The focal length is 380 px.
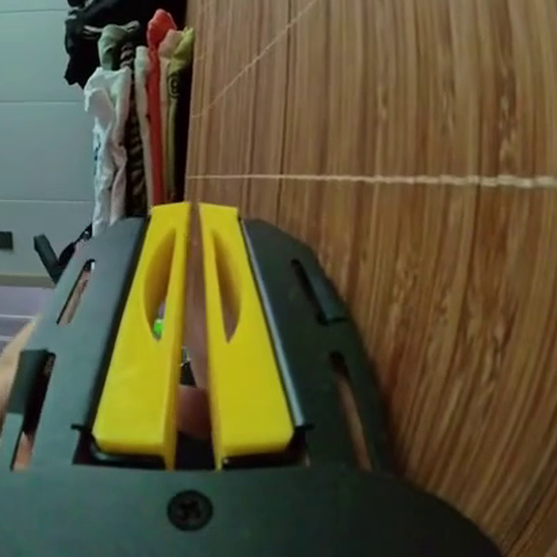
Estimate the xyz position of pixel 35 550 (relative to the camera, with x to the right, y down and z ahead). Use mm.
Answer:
(-31, 40, 38)

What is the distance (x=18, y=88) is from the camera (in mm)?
1674

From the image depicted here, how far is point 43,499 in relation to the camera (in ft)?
0.143

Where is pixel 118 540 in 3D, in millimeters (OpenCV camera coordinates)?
(-20, 38, 43)

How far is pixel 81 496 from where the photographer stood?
0.046 m

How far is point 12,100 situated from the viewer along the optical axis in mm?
1683

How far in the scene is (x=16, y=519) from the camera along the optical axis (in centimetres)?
4.0

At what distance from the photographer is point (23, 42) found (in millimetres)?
1598

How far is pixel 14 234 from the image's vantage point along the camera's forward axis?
192.6 cm

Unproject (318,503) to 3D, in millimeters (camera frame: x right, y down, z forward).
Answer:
(7, 34, 53)

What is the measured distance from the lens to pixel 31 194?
189.9 cm

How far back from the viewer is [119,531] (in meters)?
0.044
